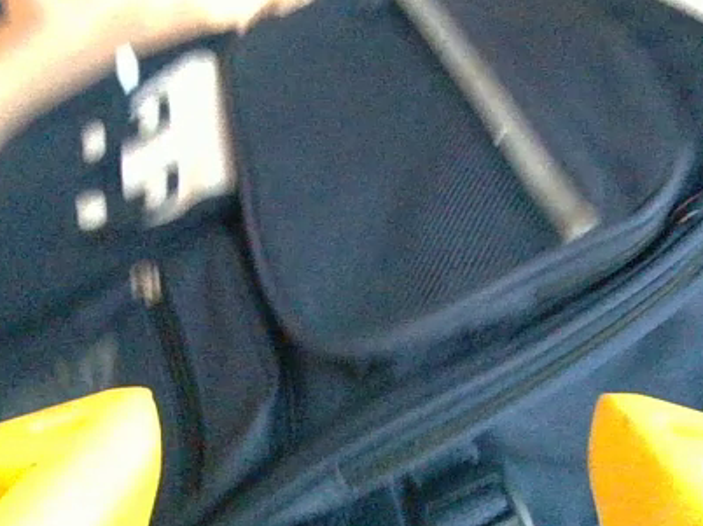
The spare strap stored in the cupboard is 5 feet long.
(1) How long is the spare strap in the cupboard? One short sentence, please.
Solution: The spare strap is 5 feet long.
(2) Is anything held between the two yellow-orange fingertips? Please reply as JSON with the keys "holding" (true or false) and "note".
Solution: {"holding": false, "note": "The fingertips are wide apart with nothing gripped between them."}
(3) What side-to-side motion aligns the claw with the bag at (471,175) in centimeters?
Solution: The off-center distance of the bag at (471,175) from the gripper centerline is 3.7 centimeters to the right.
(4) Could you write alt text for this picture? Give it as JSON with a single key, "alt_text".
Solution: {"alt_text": "Blurry close-up of a dark fabric bag with zips and a pale fitting, with two yellow-orange gripper fingertips at the lower edges."}
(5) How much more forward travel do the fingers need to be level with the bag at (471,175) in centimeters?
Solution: The remaining forward travel before the fingers are even with the bag at (471,175) is 15.4 centimeters.
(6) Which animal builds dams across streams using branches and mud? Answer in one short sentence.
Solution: Beavers build dams from branches and mud.
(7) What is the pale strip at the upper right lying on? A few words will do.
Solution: On the dark fabric
